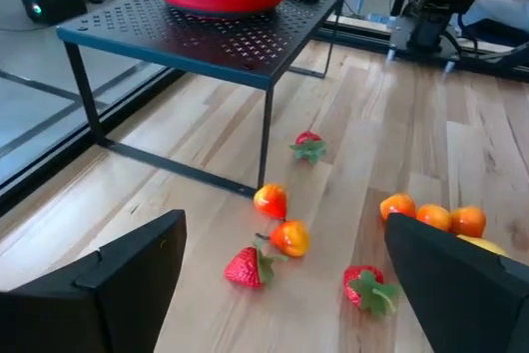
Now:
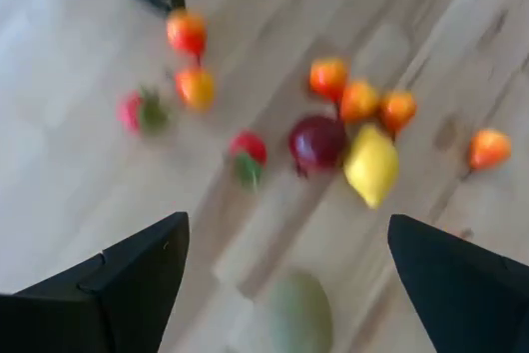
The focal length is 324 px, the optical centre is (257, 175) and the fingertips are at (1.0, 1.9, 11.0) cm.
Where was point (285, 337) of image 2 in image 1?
out of view
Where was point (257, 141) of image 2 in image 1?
[372, 268]
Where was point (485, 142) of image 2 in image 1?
out of view
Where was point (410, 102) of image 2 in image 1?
[476, 210]
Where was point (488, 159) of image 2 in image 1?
out of view
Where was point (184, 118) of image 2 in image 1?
[287, 270]
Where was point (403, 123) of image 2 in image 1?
[481, 230]
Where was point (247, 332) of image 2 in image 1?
out of view
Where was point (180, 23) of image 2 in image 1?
[266, 190]
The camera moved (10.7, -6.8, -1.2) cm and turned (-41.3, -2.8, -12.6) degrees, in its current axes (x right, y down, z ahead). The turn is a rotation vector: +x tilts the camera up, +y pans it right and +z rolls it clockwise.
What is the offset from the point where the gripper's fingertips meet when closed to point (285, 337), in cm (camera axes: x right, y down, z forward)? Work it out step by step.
Same point in image 1: out of view, so can't triangulate
Depth ≈ 27.0 cm
Right of the camera = (x - centre x) * depth / focal length = (285 - 257) * 27.0 / 324 = 2.3 cm
Down from the camera = (y - centre y) * depth / focal length = (337 - 175) * 27.0 / 324 = 13.5 cm
From the fingertips = (right, down, depth) - fingertips = (2.3, 13.5, 27.0) - (1.0, 1.9, 11.0) = (1.3, 11.6, 16.0) cm
Is that point where the fingertips would close? no
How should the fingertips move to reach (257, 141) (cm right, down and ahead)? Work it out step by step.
Same point in image 1: (372, 268)
Lens distortion: small
With the camera's turn undone = (372, 268) rotated by (41.3, 2.8, 12.6) degrees = (398, 51)
Shift in x = 398 - 257 = 141 px
Pixels from centre = 398 - 257 = 141 px
Depth = (focal length * move right - pixels from centre * move ahead) / shift = (324 * 10.7 - 141 * (-1.2)) / 141 = (3466.8 - (-169.2)) / 141 = 3636 / 141 = 25.8 cm
Right of the camera = (x - centre x) * depth / focal length = (257 - 257) * 25.8 / 324 = 0.0 cm
Down from the camera = (y - centre y) * depth / focal length = (141 - 175) * 25.8 / 324 = -2.7 cm
From the fingertips = (right, down, depth) - fingertips = (0.0, -2.7, 25.8) - (1.0, 1.9, 11.0) = (-1.0, -4.6, 14.8) cm
Is that point where the fingertips would close? no
